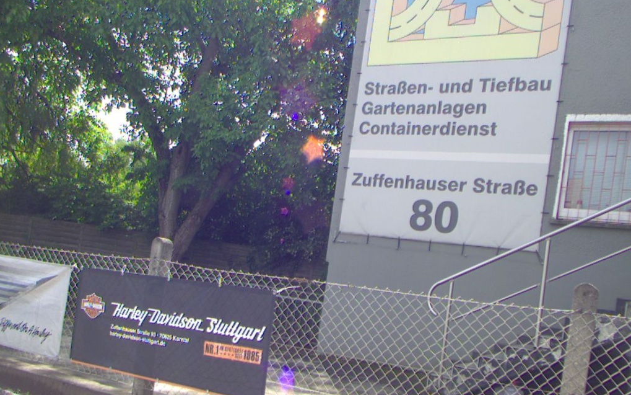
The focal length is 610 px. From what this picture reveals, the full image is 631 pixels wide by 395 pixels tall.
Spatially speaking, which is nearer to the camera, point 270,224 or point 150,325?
point 150,325

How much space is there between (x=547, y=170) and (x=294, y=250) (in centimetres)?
894

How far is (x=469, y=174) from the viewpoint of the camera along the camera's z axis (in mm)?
9174

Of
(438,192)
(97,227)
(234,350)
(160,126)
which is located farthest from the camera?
(97,227)

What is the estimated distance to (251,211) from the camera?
18.2 metres

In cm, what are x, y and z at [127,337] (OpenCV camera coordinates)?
(-155, 109, 483)

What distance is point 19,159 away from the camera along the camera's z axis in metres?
23.0

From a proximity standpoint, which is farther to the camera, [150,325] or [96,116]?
[96,116]

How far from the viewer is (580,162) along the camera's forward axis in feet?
28.9

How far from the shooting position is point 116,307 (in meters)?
4.92

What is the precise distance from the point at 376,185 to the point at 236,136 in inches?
190

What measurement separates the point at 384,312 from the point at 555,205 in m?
2.82

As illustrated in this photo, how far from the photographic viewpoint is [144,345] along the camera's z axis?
4.69 meters

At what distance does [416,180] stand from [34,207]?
16052mm

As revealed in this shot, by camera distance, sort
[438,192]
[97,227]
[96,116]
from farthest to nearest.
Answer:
[96,116]
[97,227]
[438,192]

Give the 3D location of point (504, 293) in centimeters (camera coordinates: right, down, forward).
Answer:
(263, 131, 865)

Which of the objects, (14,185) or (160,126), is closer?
(160,126)

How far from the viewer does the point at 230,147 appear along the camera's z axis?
606 inches

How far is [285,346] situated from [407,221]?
553cm

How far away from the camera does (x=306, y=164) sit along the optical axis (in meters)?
15.0

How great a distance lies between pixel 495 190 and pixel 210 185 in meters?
9.04

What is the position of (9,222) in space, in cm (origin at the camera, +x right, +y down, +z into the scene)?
(-958, 72, 1859)

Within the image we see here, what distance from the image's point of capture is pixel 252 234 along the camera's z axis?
19.8 meters
